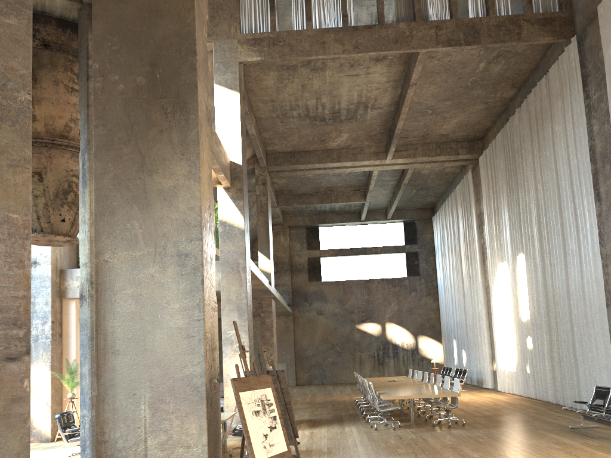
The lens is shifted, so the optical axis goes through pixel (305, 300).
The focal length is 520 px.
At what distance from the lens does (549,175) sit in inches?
537

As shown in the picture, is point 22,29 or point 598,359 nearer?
point 22,29

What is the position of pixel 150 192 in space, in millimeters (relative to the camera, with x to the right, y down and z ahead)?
(-1556, -1071, 5248)

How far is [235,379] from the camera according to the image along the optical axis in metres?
5.05

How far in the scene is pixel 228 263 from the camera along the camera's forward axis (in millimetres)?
12130

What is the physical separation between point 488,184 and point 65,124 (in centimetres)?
1504

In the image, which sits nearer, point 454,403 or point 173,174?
point 173,174

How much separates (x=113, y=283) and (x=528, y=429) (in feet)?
28.8

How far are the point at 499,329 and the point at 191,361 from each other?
601 inches

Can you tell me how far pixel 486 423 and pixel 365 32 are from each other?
9.54 meters

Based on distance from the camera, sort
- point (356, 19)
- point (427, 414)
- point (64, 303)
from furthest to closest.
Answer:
point (356, 19)
point (427, 414)
point (64, 303)

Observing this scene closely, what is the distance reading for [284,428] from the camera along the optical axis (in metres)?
5.48

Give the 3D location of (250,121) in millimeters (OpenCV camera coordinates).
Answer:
(-1658, -5425, 15926)

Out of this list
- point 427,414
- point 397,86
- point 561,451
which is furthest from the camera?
point 397,86

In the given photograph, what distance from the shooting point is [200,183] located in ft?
17.2

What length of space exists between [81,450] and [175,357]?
2.24m

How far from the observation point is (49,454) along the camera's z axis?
10.3 meters

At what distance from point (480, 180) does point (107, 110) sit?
1736cm

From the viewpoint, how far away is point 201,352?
5067 mm

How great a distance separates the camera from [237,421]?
1176 centimetres

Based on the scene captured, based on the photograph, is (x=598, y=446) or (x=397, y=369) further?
(x=397, y=369)

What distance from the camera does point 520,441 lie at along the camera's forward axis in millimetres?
9305

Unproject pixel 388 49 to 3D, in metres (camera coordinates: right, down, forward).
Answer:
(1.97, -5.97, 12.48)
